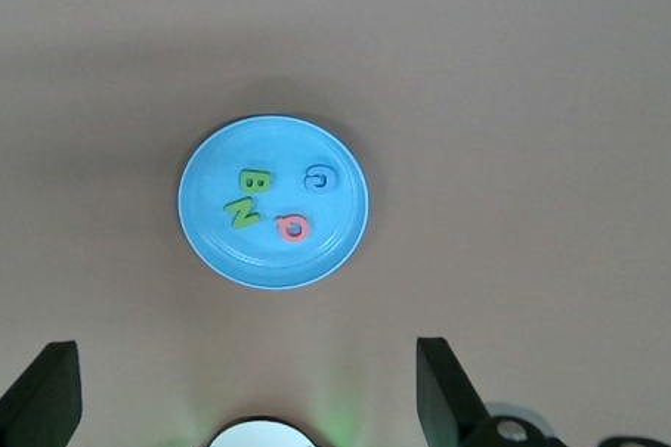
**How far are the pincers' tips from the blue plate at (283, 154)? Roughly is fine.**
I estimate 0.44 metres.

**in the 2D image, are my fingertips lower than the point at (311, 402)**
No.

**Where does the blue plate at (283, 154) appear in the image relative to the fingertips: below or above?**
The blue plate at (283, 154) appears above the fingertips in the image.

